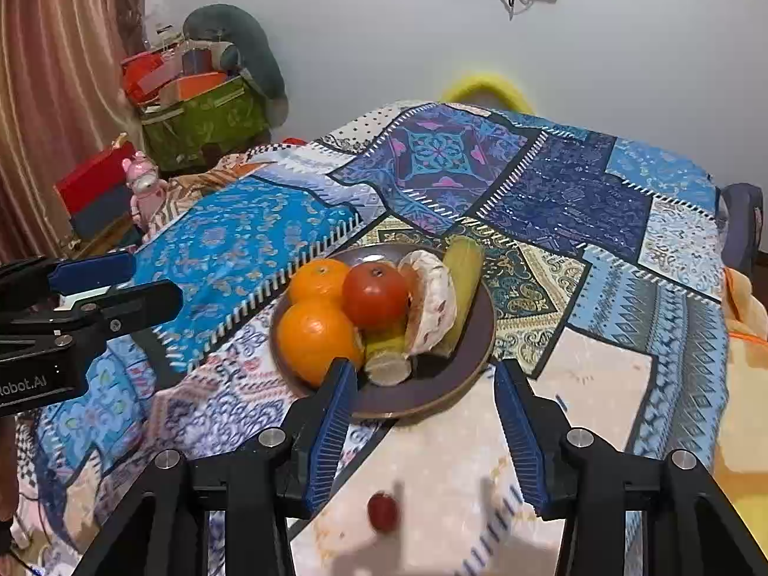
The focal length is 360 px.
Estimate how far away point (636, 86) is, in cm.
97.1
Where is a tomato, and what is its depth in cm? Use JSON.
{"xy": [375, 292], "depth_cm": 24.3}
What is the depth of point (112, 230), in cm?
73.3
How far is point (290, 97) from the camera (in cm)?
140.7
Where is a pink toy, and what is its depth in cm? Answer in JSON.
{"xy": [140, 171], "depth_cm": 69.1}
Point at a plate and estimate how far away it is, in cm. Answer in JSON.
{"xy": [438, 380], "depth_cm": 26.3}
